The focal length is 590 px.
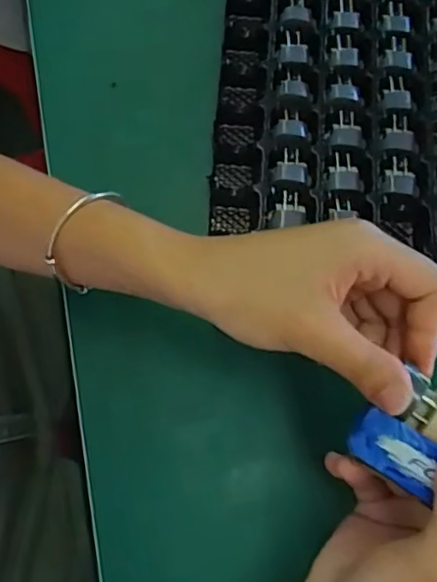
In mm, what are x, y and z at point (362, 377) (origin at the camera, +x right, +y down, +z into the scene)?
(60, 35, 267)

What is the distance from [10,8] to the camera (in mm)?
634

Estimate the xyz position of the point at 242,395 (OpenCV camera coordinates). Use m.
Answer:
(0.013, 0.066, 0.404)

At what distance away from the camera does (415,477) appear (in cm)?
27.5

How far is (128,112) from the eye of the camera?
0.446m

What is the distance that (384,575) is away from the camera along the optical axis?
0.898 feet

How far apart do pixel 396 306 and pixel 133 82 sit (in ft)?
0.878

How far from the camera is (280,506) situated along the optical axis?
1.239 feet

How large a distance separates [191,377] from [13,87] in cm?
60.4

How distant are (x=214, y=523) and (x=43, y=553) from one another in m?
0.213

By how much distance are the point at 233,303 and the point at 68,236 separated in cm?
10.0

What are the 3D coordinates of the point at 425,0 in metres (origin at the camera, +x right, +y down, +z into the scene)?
(0.154, -0.221, 0.437)

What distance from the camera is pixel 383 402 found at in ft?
0.872

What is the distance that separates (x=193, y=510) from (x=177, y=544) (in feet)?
0.074

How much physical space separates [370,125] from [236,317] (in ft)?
0.704

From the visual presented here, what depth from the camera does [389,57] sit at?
0.432m

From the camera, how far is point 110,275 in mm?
313

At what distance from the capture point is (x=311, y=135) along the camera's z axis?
0.416 meters
